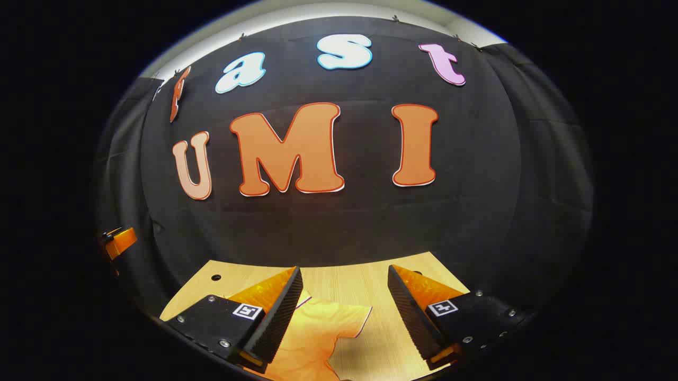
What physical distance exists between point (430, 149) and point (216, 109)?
0.78m

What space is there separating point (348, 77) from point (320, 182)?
0.40 m

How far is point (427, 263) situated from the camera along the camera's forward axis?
57.9cm

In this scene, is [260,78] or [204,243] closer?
[260,78]

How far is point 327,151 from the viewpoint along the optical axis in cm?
48.8

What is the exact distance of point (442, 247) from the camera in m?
0.64

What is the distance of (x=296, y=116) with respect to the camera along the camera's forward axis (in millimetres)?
449

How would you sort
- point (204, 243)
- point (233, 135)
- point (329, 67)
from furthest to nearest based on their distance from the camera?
point (204, 243) → point (233, 135) → point (329, 67)

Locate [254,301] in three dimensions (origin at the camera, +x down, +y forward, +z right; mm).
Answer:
(77, 78, -54)

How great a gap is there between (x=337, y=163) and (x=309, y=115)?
191 mm

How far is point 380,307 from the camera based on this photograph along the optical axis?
15.89 inches

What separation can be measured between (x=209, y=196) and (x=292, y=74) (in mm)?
589

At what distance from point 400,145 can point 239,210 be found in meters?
0.62

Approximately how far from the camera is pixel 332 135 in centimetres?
47.3

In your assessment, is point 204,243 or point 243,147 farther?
point 204,243

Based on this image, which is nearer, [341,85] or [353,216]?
[341,85]

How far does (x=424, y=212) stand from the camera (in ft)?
1.86

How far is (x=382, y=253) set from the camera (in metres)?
0.64

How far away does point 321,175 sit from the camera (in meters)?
0.51

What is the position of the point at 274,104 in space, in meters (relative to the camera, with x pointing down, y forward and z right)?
(-0.322, 0.436, -0.208)

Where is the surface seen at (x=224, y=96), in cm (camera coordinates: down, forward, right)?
(-41.1, 41.1, -42.4)

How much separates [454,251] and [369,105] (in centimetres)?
80.5

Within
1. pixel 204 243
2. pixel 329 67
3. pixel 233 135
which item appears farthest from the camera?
pixel 204 243
